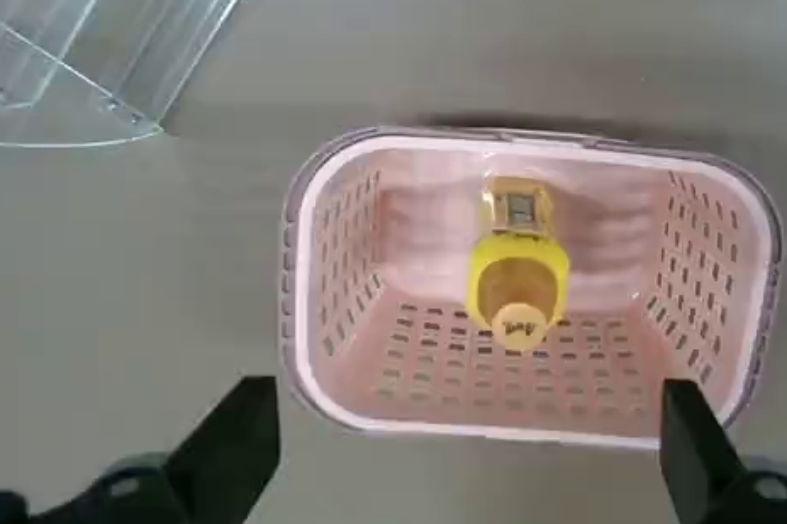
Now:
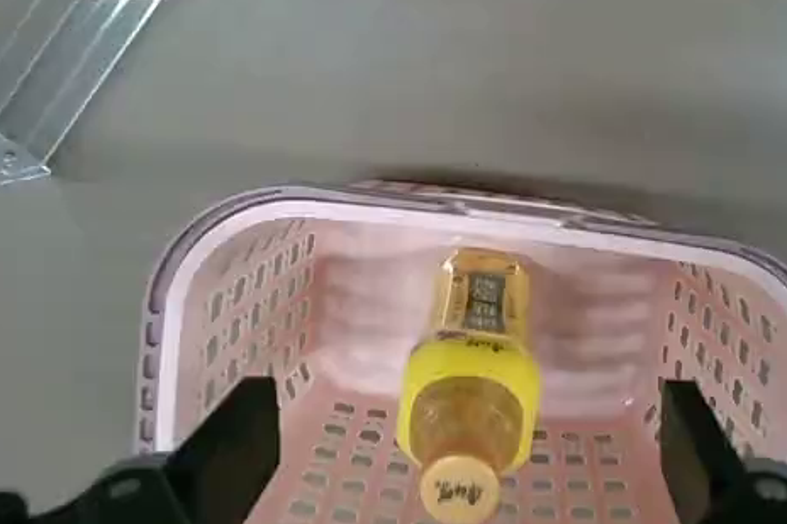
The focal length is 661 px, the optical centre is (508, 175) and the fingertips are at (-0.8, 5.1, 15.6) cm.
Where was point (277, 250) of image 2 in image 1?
[358, 181]
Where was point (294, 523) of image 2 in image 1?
[386, 381]
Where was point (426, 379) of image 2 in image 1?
[488, 260]
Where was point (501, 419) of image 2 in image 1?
[544, 285]
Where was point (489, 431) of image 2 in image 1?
[536, 291]
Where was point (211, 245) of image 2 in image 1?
[333, 168]
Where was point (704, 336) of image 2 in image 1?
[692, 235]
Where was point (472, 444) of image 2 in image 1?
[525, 298]
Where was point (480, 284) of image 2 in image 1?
[516, 201]
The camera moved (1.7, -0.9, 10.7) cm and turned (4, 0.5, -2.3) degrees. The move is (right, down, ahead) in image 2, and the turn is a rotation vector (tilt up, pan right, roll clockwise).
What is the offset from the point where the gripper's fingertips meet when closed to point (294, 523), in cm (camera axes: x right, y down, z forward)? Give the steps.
Same point in image 1: (386, 381)
Lens distortion: small
Without the rotation = (386, 381) rotated by (-4, -0.5, 2.3) degrees = (368, 428)
Disparity in y = 428 - 523 = -95 px
Pixels from centre = 428 - 175 = 253 px
Depth = (focal length * move down - pixels from centre * move ahead) / disparity = (661 * (-0.9) - 253 * 10.7) / (-95) = (-594.9 - 2707.1) / (-95) = -3302 / (-95) = 34.8 cm
Right of the camera ≈ -11.4 cm
Down from the camera ≈ 18.6 cm
Offset = (right, down, depth) - fingertips = (-11.4, 18.6, 34.8) - (-0.8, 5.1, 15.6) = (-10.6, 13.5, 19.2) cm
Between the fingers? no
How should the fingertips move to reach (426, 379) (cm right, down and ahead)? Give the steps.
Same point in image 1: (488, 260)
Lens distortion: small
Without the rotation = (488, 260) rotated by (-4, -0.5, 2.3) degrees = (478, 306)
Disparity in y = 306 - 379 = -73 px
Pixels from centre = 306 - 175 = 131 px
Depth = (focal length * move down - pixels from centre * move ahead) / disparity = (661 * (-0.9) - 131 * 10.7) / (-73) = (-594.9 - 1401.7) / (-73) = -1996.6 / (-73) = 27.4 cm
Right of the camera = (x - centre x) * depth / focal length = (426 - 508) * 27.4 / 661 = -3.4 cm
Down from the camera = (y - centre y) * depth / focal length = (379 - 175) * 27.4 / 661 = 8.5 cm
Offset = (right, down, depth) - fingertips = (-3.4, 8.5, 27.4) - (-0.8, 5.1, 15.6) = (-2.6, 3.4, 11.8) cm
Between the fingers? no
